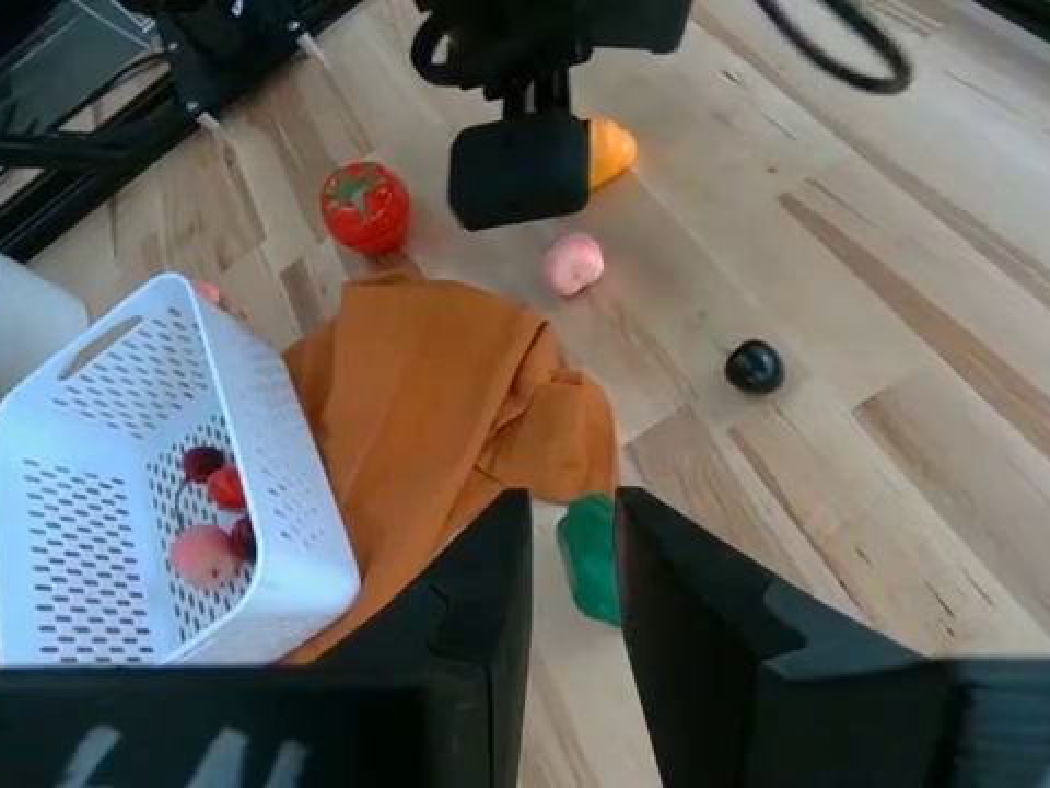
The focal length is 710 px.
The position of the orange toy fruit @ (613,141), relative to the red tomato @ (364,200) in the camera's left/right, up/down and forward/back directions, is 5.7 in right, 1.0 in up and 1.0 in back.
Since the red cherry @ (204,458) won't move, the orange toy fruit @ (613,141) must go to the left in the image to meet it.
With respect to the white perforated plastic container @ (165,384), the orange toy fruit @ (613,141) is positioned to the right in the frame.
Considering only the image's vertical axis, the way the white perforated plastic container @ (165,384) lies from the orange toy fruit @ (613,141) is down.
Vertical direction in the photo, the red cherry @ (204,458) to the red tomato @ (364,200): up.
